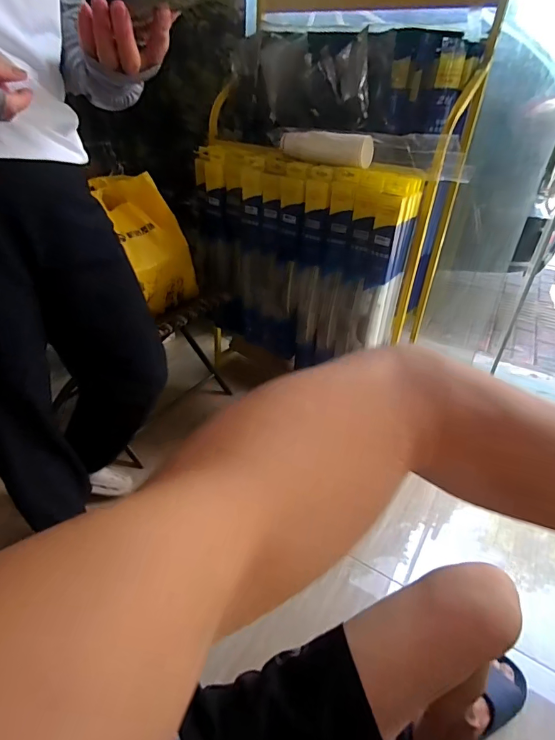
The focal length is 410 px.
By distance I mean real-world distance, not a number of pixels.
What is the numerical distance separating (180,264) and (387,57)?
69.1 cm

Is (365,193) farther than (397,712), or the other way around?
(365,193)

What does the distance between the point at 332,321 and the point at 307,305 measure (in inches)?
3.35

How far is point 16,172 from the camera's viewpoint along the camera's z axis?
1.805ft

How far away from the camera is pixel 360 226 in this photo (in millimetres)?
975

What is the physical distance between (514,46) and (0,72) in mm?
1103

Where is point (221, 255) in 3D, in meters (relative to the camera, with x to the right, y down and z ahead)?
(-0.173, -0.354, 1.284)

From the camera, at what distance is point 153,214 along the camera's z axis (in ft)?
3.61

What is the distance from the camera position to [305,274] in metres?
1.13

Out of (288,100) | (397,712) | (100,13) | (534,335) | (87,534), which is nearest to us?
(87,534)

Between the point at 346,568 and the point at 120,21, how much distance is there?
1.04 meters

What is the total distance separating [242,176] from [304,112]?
8.95 inches

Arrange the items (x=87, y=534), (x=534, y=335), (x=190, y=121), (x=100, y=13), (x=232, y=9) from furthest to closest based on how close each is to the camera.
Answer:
1. (x=534, y=335)
2. (x=190, y=121)
3. (x=232, y=9)
4. (x=100, y=13)
5. (x=87, y=534)

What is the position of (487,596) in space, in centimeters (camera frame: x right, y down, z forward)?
(23.9, 25.9, 47.3)

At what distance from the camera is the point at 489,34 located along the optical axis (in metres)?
0.91

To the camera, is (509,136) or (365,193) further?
(509,136)

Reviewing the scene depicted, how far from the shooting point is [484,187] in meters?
1.18

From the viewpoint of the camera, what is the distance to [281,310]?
1.24m

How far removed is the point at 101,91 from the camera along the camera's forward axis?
0.54m

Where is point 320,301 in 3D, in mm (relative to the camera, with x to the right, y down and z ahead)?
(121, -191, 1159)

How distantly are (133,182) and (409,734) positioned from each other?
131.9 centimetres

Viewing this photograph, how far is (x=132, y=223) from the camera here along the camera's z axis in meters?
1.08

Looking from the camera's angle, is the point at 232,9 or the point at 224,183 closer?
the point at 224,183
